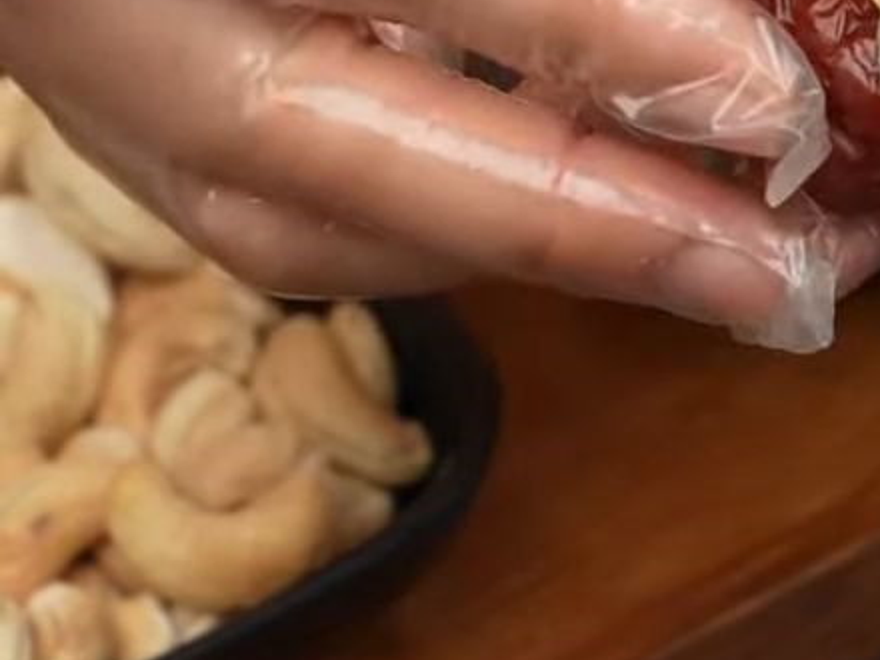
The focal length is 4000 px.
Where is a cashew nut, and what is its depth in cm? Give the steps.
Position in the image: (219, 537)
Opposite edges: (111, 539), (331, 537)
Span in the image = √((331 − 111)² + (539 − 537)²) = 220 px
True span ≈ 2.6 cm
Distance = focal length × true span / span in the image = 4000 × 2.6 / 220 = 47.3 cm
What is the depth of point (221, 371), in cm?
50.1
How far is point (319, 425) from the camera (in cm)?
48.5
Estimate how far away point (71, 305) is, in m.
0.502
